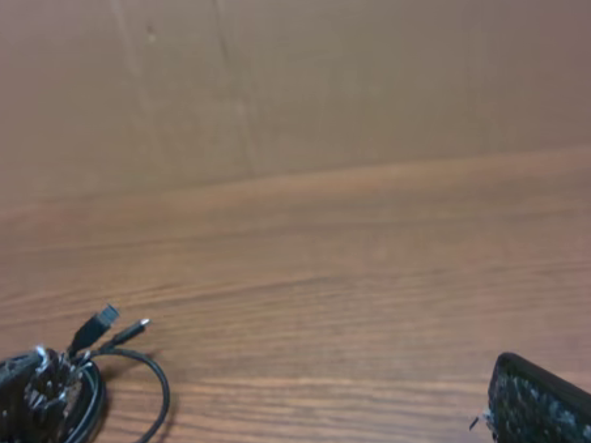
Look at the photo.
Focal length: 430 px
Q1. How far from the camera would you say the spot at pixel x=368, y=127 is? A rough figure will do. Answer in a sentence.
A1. The range from the camera to the spot at pixel x=368, y=127 is 59 centimeters.

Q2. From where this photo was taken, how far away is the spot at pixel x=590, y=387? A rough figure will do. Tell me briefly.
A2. The spot at pixel x=590, y=387 sits 26 centimeters from the camera.

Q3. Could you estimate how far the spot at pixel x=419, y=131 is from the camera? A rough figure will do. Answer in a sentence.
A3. The spot at pixel x=419, y=131 lies at roughly 58 centimeters from the camera.

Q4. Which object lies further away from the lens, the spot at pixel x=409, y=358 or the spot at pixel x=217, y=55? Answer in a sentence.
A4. Measured from the camera, the farther of the spot at pixel x=409, y=358 and the spot at pixel x=217, y=55 is the spot at pixel x=217, y=55.

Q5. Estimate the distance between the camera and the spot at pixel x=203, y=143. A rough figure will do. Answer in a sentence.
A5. The camera sees the spot at pixel x=203, y=143 at a depth of 63 centimeters.

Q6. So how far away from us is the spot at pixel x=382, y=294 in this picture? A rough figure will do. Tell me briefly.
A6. The depth of the spot at pixel x=382, y=294 is 37 centimeters.

